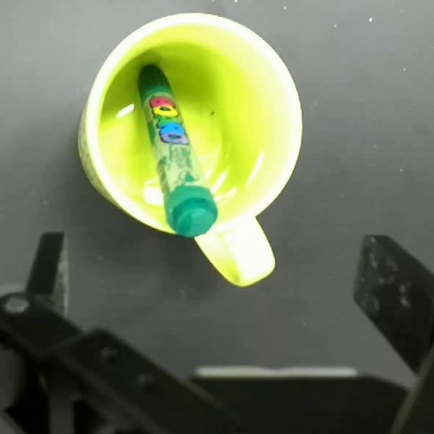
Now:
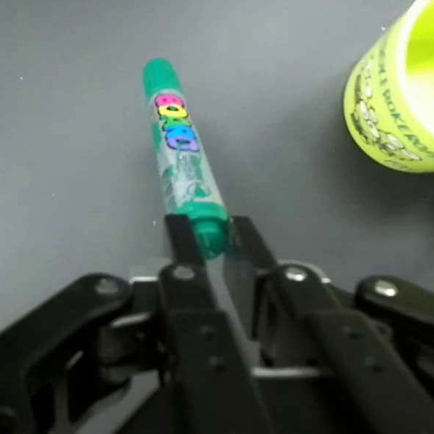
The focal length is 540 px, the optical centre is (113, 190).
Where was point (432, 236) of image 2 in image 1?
[161, 278]
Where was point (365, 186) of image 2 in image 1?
[99, 225]
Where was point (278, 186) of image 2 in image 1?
[7, 221]
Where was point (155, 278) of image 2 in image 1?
on the gripper
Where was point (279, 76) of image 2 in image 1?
[15, 95]
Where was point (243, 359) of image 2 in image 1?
on the gripper
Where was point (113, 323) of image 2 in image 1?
on the gripper
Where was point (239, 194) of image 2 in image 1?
out of view
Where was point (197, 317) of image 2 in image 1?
on the gripper
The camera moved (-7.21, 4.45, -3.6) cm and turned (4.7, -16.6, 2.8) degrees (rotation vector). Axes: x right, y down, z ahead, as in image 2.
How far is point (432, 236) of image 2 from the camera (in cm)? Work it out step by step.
Same point in image 1: (161, 278)
Lens distortion: small
Corrected for the turn = (161, 278) rotated by (-4.7, 16.6, -2.8) degrees = (336, 326)
Parallax in x = 336 - 432 = -96 px
Pixels from centre = 336 - 113 = 223 px
Depth = (focal length * move right - pixels from centre * move ahead) / parallax = (540 * (-7.21) - 223 * (-3.6)) / (-96) = (-3893.4 - (-802.8)) / (-96) = -3090.6 / (-96) = 32.2 cm
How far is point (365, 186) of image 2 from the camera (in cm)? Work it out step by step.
Same point in image 1: (99, 225)
Lens distortion: small
Corrected for the turn = (99, 225) rotated by (-4.7, 16.6, -2.8) degrees = (262, 269)
Parallax in x = 262 - 365 = -103 px
Pixels from centre = 262 - 113 = 149 px
Depth = (focal length * move right - pixels from centre * move ahead) / parallax = (540 * (-7.21) - 149 * (-3.6)) / (-103) = (-3893.4 - (-536.4)) / (-103) = -3357 / (-103) = 32.6 cm
